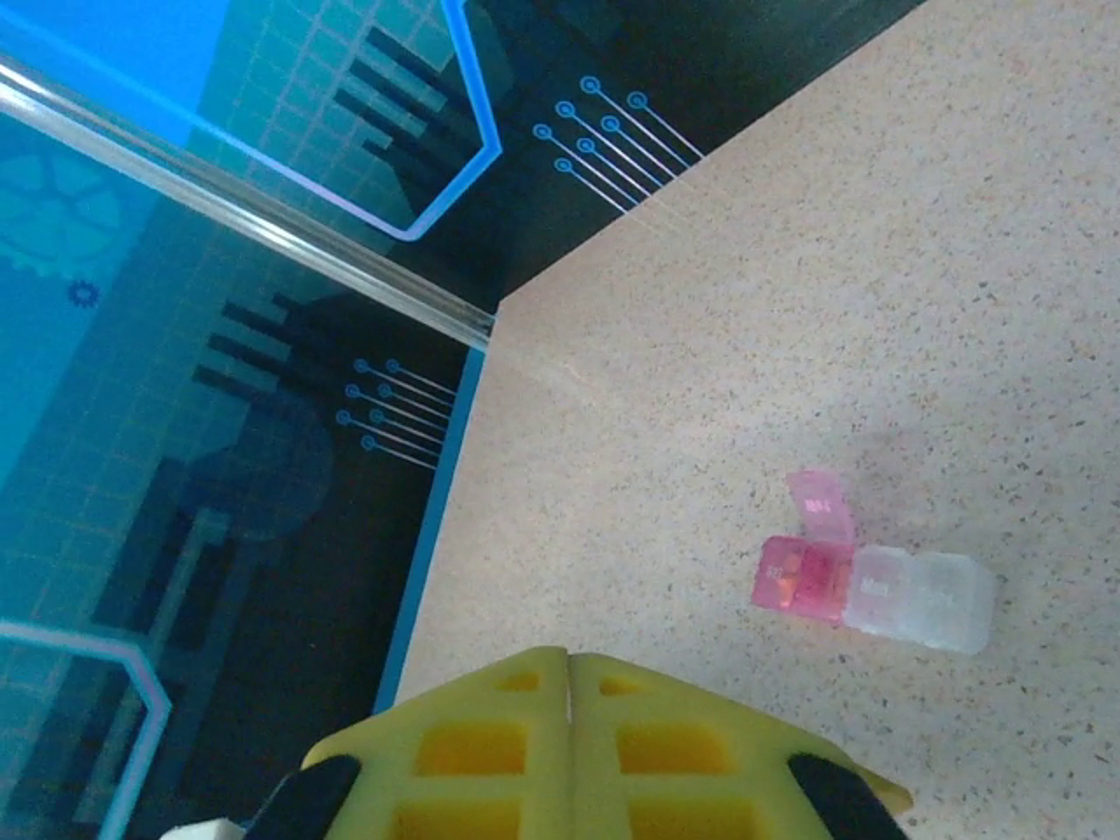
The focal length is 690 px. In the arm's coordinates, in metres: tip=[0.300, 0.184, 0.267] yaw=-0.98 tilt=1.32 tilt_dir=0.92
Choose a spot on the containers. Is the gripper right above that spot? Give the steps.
Containers: pixel (875, 594)
Spot straight below the gripper: right of the image
Gap right in the image ≈ -0.068 m
Gap up in the image ≈ 0.111 m
Image right, in the arm's axes = (cos(yaw), sin(yaw)) = (cos(-0.98), sin(-0.98)) = (0.557, -0.830)
Image up, in the arm's axes = (-sin(yaw), cos(yaw)) = (0.830, 0.557)
Move = gap right × image right + gap up × image up = -0.068 × (0.557, -0.830) + 0.111 × (0.830, 0.557) = (0.054, 0.118) m
Target = tip + move = (0.300, 0.184) + (0.054, 0.118) = (0.354, 0.302) m
Distance to move = √(0.054² + 0.118²) = 0.130 m
Lined up (within 0.02 m)? 0.130 ≥ 0.02, so no
